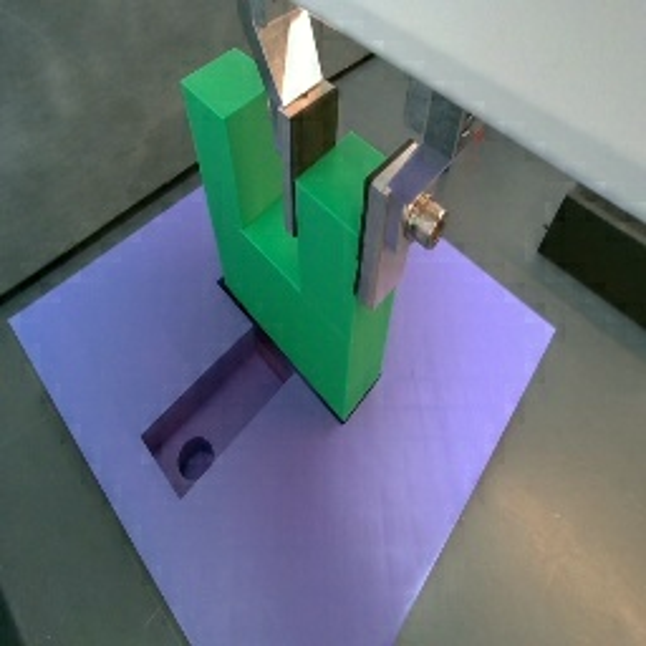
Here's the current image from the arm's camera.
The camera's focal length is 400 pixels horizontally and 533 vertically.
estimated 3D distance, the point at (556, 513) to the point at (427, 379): 11.2 centimetres
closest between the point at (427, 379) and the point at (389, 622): the point at (389, 622)
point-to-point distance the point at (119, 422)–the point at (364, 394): 12.5 centimetres
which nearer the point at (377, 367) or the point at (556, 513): the point at (377, 367)
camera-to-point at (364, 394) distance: 21.0 centimetres
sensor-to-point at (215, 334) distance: 22.6 centimetres
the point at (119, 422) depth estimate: 19.7 centimetres
